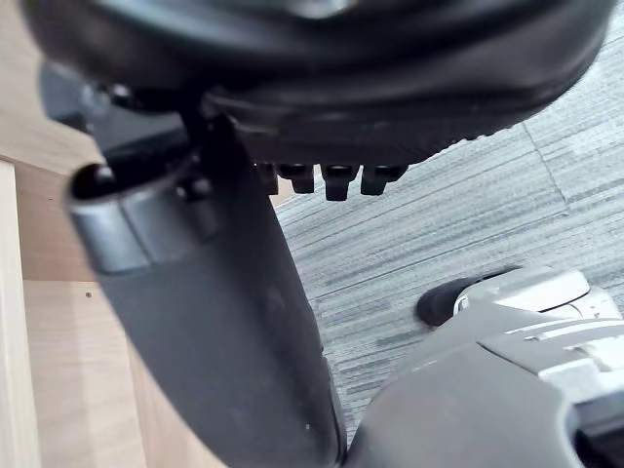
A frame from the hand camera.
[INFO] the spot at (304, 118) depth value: 5 centimeters
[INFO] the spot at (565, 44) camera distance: 4 centimeters
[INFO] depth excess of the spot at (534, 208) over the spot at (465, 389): 43 centimeters
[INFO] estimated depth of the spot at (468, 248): 55 centimeters
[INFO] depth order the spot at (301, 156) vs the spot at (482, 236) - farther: the spot at (482, 236)
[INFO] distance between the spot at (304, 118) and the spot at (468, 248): 57 centimeters
